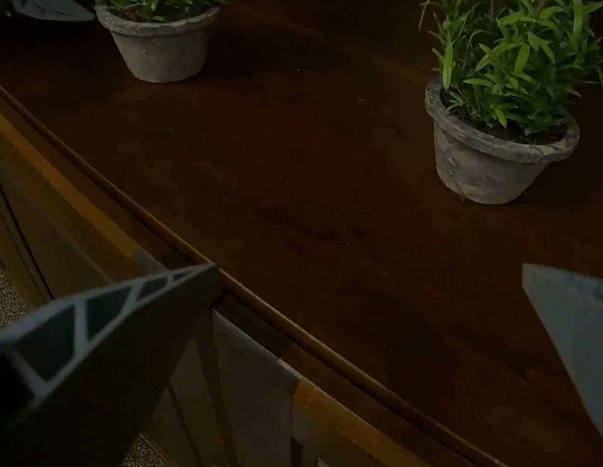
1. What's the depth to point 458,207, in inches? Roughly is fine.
11 in
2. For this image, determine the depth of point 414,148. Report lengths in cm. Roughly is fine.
33 cm
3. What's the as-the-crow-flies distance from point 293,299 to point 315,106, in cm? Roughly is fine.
19 cm
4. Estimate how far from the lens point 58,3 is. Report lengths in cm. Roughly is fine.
35 cm
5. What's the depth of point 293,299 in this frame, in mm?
240 mm
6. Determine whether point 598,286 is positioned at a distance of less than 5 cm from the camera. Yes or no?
no
